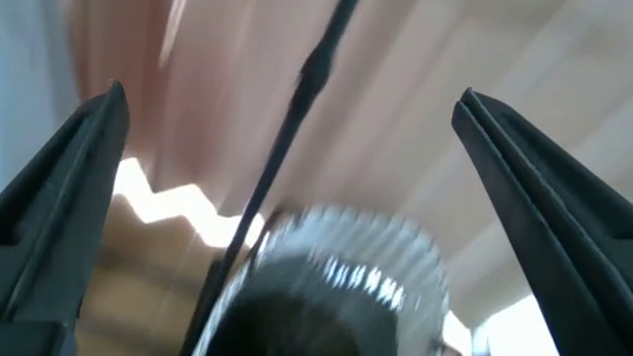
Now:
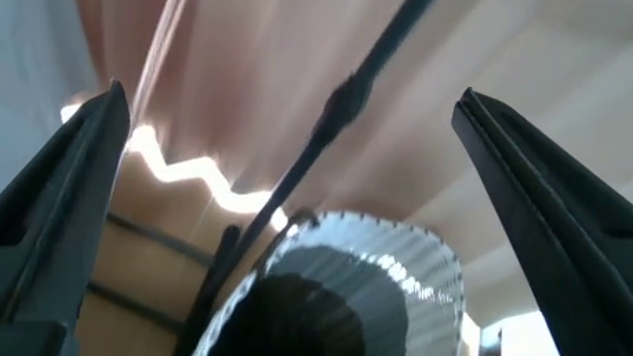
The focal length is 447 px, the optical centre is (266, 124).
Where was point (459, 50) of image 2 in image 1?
[407, 54]
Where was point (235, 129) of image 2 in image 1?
[215, 156]
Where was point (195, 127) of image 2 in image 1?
[178, 156]
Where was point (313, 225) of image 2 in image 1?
[296, 223]
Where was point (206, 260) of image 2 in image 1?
[195, 290]
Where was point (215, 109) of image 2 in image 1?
[196, 138]
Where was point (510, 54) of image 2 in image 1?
[450, 53]
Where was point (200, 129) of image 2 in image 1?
[183, 157]
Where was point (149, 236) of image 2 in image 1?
[138, 270]
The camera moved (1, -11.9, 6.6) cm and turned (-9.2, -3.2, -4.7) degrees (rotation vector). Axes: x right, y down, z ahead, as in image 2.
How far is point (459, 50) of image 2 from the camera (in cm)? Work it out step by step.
Match in image 1: (407, 54)
Lens distortion: small
With the camera's turn undone = (407, 54) rotated by (9.2, 3.2, 4.7) degrees = (450, -10)
Disparity in y = -10 - 50 = -60 px
Pixels from centre = -10 - 124 = -134 px
Depth = (focal length * move down - pixels from centre * move ahead) / disparity = (447 * (-11.9) - (-134) * 6.6) / (-60) = (-5319.3 - (-884.4)) / (-60) = -4434.9 / (-60) = 73.9 cm
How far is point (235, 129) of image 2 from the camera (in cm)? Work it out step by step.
Match in image 1: (215, 156)
Lens distortion: small
With the camera's turn undone = (215, 156) rotated by (9.2, 3.2, 4.7) degrees = (241, 81)
Disparity in y = 81 - 129 = -48 px
Pixels from centre = 81 - 124 = -43 px
Depth = (focal length * move down - pixels from centre * move ahead) / disparity = (447 * (-11.9) - (-43) * 6.6) / (-48) = (-5319.3 - (-283.8)) / (-48) = -5035.5 / (-48) = 104.9 cm
